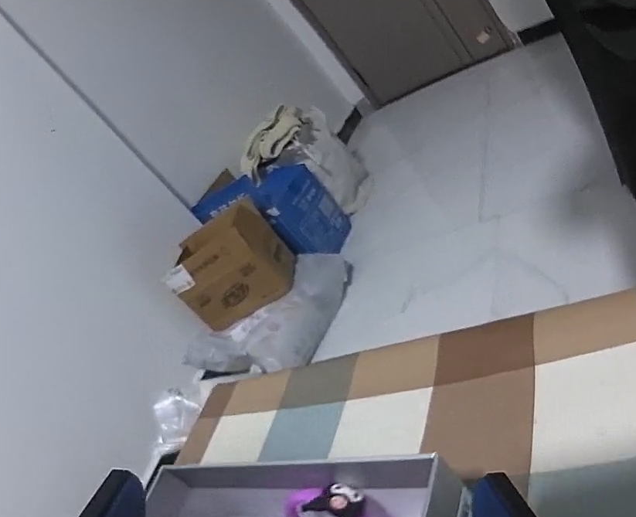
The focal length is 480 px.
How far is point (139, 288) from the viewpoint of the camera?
3.935 feet

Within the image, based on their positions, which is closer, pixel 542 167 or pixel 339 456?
pixel 339 456

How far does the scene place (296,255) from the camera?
1.35 metres

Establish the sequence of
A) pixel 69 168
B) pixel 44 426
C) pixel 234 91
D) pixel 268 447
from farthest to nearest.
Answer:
pixel 234 91 > pixel 69 168 > pixel 44 426 > pixel 268 447

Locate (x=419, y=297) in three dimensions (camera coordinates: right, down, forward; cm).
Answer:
(23.0, 8.6, 106.7)

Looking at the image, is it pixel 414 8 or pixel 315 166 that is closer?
pixel 315 166

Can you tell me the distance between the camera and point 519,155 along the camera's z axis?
127.3cm

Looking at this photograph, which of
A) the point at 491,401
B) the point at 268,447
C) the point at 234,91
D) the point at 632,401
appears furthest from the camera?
the point at 234,91

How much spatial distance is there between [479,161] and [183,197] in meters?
0.91

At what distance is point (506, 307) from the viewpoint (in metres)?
0.88

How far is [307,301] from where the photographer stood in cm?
116.3

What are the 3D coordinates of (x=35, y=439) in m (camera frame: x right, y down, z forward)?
(-0.623, 0.370, 0.856)

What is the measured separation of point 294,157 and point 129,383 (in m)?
0.83

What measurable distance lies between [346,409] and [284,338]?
0.81m

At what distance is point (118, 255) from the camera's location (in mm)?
1180

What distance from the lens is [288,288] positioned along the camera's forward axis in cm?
119.1

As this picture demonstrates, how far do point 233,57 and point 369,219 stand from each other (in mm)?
946

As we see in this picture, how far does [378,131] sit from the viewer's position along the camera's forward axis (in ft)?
7.20

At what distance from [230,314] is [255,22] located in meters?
1.56

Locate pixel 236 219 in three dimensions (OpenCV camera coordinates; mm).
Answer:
(-197, -96, 1146)

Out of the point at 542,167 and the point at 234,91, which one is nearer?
the point at 542,167

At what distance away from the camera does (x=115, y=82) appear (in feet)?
4.40

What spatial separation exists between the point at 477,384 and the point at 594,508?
0.10 metres
